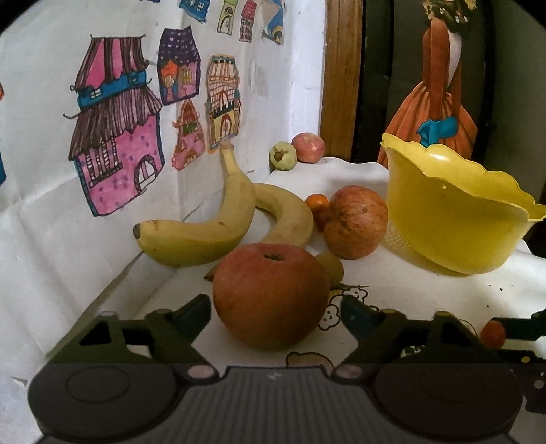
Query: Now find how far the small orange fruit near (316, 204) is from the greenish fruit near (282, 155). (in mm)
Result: Estimated: 178 millimeters.
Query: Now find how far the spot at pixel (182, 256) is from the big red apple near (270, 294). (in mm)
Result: Estimated: 88 millimeters.
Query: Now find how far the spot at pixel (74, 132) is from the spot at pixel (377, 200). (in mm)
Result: Estimated: 228 millimeters.
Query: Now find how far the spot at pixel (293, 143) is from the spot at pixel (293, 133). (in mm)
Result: Estimated: 71 millimeters.
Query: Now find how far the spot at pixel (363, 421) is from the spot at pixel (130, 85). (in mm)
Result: Estimated: 186 millimeters.
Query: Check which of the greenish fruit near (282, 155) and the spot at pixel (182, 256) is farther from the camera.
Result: That's the greenish fruit near (282, 155).
